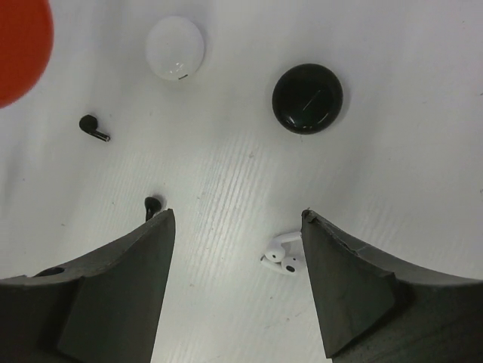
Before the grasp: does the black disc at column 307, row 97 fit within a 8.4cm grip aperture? Yep
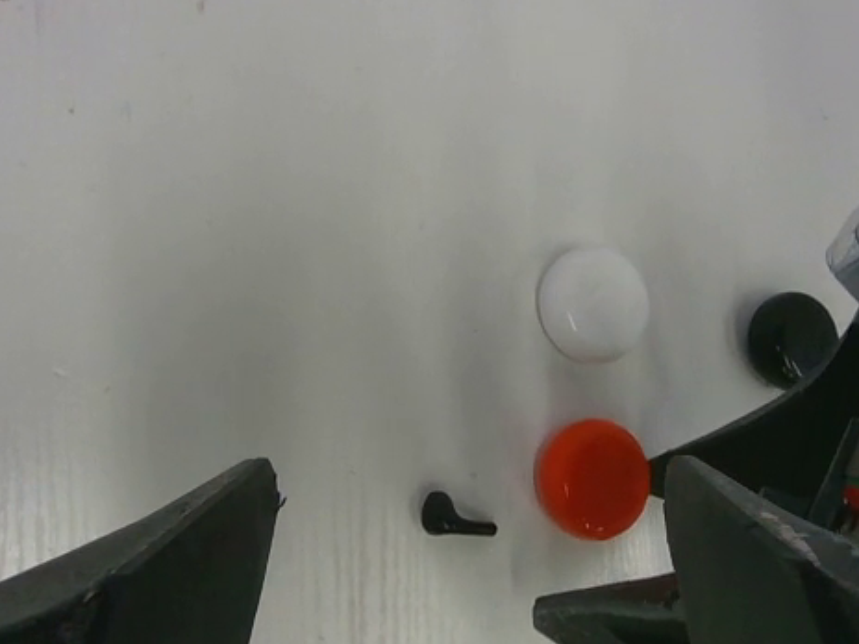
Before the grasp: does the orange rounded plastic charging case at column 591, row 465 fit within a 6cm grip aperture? Yep
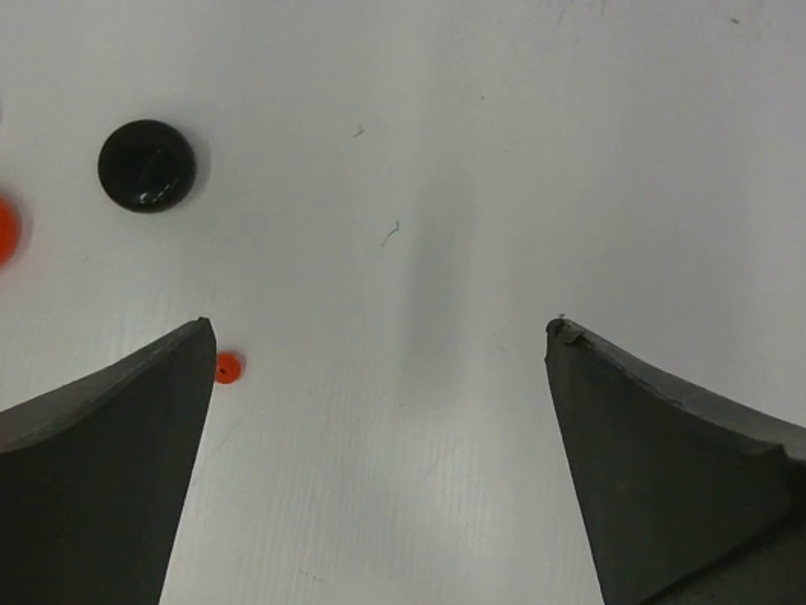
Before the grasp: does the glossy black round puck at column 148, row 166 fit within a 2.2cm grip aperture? Nope
